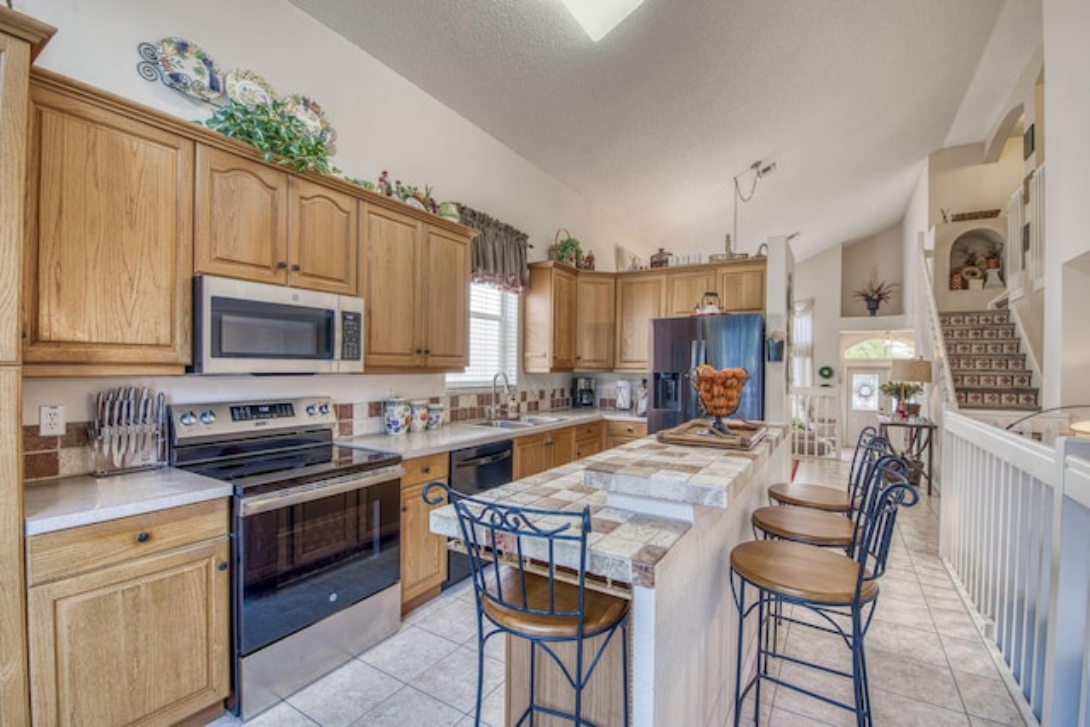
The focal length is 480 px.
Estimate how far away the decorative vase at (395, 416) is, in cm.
298.6
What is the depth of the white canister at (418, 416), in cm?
313.8
